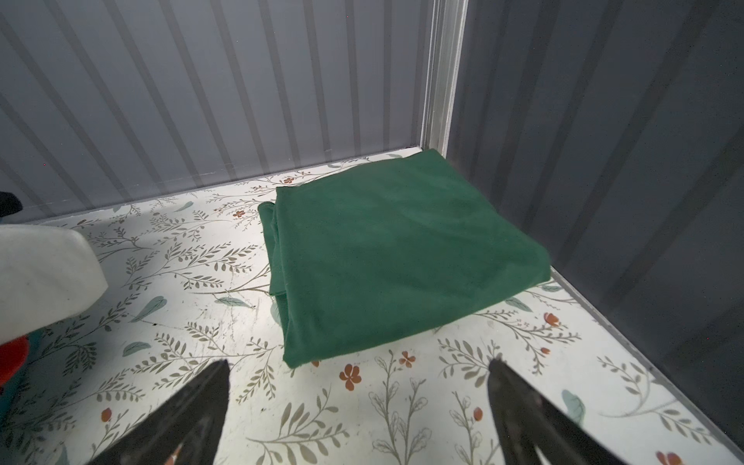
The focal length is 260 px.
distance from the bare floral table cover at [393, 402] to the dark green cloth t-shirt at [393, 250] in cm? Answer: ~11.0 centimeters.
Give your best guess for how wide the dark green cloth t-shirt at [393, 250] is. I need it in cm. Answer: ~22.4 centimeters.
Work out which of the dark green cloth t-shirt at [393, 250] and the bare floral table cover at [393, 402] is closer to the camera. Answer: The bare floral table cover.
